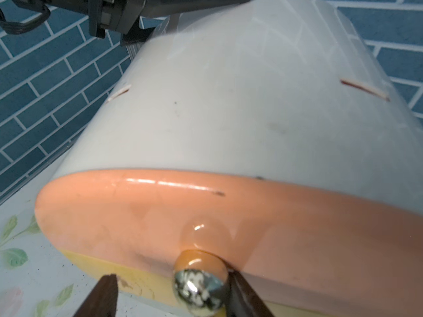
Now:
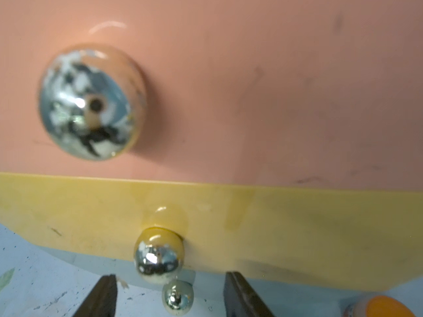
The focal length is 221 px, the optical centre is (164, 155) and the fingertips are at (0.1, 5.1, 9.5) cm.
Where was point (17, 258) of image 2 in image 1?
[75, 276]
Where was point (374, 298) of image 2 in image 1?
out of view
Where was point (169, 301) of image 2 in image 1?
out of view
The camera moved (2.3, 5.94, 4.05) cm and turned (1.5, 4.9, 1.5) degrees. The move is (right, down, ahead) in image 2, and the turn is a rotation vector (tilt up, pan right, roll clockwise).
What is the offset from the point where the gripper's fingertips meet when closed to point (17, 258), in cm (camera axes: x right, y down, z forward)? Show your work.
Same point in image 1: (75, 276)
Lens distortion: small
Without the rotation = (75, 276) rotated by (-1.5, -4.9, -1.5) degrees = (54, 291)
Shift in x = 54 - 17 = 37 px
Pixels from centre = 54 - 164 = -110 px
Depth = (focal length · move right - pixels from centre · move ahead) / shift = (221 · 2.3 - (-110) · 4.05) / 37 = (508.3 - (-445.5)) / 37 = 953.8 / 37 = 25.8 cm
Right of the camera ≈ -17.2 cm
Down from the camera ≈ 11.2 cm
Offset = (right, down, depth) - fingertips = (-17.2, 11.2, 25.8) - (0.1, 5.1, 9.5) = (-17.3, 6.1, 16.3) cm
Is that point where the fingertips would close? no
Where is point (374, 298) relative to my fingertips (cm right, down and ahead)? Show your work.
Same point in image 1: out of view, so can't triangulate
Depth ≈ 16.1 cm
Right of the camera ≈ 15.3 cm
Down from the camera ≈ 9.7 cm
Offset = (right, down, depth) - fingertips = (15.3, 9.7, 16.1) - (0.1, 5.1, 9.5) = (15.2, 4.6, 6.6) cm
Is that point where the fingertips would close? no
